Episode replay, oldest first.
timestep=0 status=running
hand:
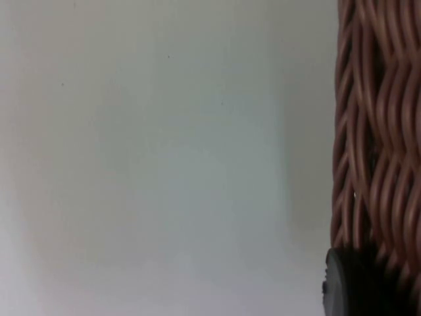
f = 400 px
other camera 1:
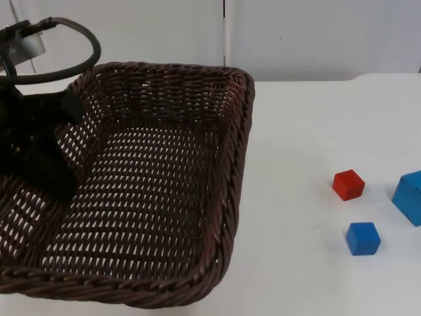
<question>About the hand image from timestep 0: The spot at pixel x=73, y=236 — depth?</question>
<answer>232 millimetres</answer>
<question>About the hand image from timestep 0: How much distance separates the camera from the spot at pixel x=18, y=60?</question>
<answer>207 millimetres</answer>
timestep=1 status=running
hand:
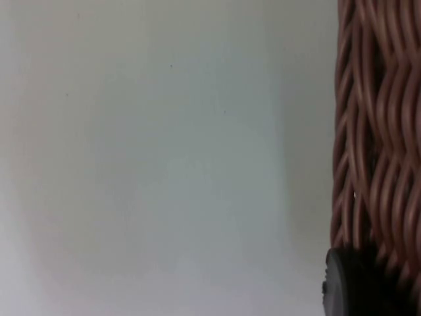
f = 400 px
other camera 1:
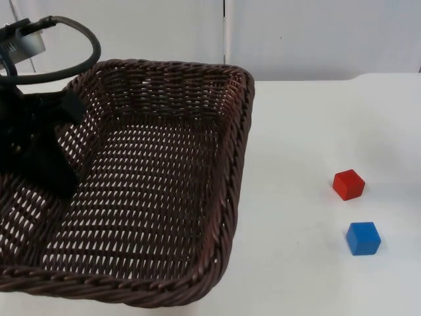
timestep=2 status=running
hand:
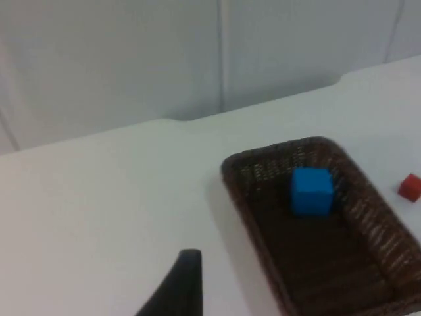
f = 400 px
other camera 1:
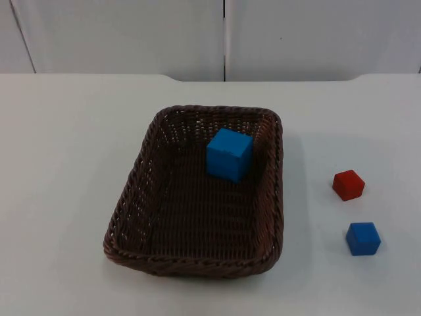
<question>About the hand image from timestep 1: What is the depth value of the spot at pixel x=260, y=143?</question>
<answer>268 millimetres</answer>
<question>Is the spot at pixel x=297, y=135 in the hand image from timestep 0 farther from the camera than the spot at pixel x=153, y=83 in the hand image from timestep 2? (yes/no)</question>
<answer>No</answer>
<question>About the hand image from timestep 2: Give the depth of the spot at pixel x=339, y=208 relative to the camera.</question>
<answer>604 millimetres</answer>
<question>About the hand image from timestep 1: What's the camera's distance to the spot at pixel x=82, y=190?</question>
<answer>230 millimetres</answer>
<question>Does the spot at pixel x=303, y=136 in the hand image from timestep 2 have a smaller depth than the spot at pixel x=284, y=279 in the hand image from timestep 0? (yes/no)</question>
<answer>No</answer>
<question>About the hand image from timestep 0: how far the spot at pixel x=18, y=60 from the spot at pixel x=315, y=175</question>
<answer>200 millimetres</answer>
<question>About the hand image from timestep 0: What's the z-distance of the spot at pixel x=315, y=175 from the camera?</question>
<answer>289 millimetres</answer>
